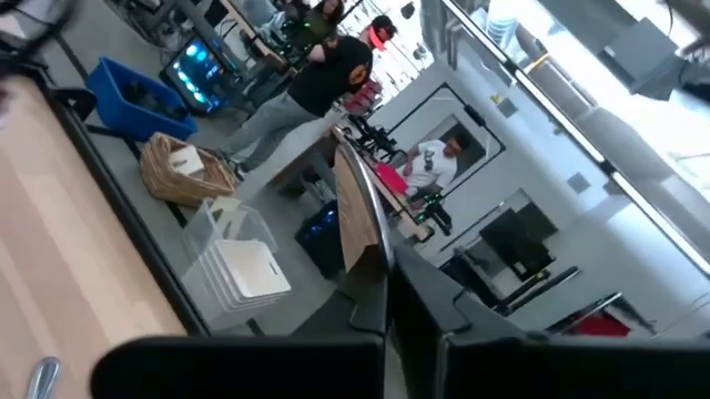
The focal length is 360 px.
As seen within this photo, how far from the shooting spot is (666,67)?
2061 mm

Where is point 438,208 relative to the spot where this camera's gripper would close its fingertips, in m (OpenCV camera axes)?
(0.677, 0.079, 2.794)

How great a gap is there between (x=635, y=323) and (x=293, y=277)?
302.0 centimetres

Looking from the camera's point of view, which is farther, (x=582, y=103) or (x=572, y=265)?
(x=572, y=265)

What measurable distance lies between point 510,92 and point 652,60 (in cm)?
148.1

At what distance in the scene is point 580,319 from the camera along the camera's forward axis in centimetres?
329.5

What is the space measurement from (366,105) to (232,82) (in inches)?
53.18

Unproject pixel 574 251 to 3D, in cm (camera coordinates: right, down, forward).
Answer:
(208.4, 51.2, 337.8)

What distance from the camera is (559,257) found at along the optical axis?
3425 millimetres

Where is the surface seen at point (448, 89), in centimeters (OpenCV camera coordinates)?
(98.6, -111.2, 371.7)

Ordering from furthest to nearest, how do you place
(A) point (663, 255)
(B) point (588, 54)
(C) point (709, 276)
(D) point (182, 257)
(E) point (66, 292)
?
(A) point (663, 255), (C) point (709, 276), (B) point (588, 54), (D) point (182, 257), (E) point (66, 292)

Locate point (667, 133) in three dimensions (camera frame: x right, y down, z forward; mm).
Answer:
(2298, -462, 2611)

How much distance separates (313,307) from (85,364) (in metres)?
2.18

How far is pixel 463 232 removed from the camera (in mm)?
3378

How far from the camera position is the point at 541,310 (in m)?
3.46

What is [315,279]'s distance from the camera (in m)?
2.78

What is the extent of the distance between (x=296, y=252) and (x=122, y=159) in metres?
1.36

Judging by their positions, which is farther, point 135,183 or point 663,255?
point 663,255

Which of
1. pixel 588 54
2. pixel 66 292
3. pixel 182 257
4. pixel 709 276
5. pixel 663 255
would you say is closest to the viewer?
pixel 66 292

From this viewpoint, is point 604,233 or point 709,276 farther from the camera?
point 604,233

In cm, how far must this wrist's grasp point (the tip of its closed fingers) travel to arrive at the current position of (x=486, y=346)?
6.4

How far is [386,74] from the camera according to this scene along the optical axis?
3930 mm

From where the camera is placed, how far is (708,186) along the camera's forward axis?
283.5 cm

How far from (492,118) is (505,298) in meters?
1.75

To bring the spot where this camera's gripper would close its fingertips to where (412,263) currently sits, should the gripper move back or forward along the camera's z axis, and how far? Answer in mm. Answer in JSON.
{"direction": "back", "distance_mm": 23}

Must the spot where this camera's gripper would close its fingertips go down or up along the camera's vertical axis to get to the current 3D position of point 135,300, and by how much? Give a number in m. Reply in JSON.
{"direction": "down", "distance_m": 0.117}

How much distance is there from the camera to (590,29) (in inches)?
89.30
